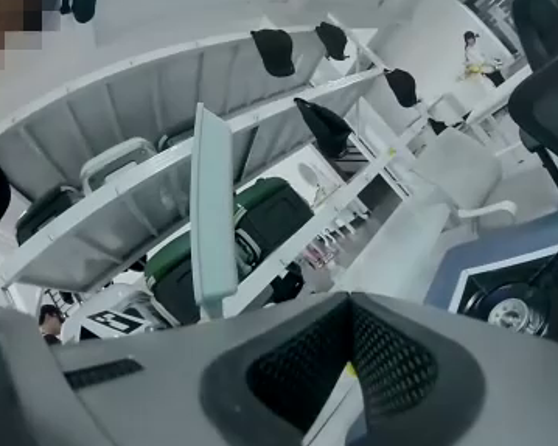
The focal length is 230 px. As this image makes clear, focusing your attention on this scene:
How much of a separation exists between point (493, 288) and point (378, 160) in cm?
71.9

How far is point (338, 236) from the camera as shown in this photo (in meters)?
4.074

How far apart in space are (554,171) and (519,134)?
0.626ft

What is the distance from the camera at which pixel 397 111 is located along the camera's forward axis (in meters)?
3.464

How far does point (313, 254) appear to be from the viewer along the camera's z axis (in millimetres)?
3902

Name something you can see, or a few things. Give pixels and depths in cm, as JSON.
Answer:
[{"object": "stove", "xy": [554, 292], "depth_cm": 18.4}]

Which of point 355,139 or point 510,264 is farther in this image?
point 355,139

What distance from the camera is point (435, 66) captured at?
3092 mm

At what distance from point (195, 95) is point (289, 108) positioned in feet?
1.936

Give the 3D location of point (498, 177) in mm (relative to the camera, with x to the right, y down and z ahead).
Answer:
(1184, -210, 906)

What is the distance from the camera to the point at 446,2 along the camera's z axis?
238.0 cm

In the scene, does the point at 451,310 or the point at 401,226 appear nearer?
the point at 451,310

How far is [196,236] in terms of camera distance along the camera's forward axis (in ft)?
0.656

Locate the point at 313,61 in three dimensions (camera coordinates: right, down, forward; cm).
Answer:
(18.8, -116.3, 145.6)

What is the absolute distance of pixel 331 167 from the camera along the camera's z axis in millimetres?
3848

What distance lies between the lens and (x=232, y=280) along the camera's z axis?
0.214m

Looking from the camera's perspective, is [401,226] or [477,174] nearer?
[477,174]

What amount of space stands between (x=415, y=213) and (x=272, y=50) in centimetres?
117.5
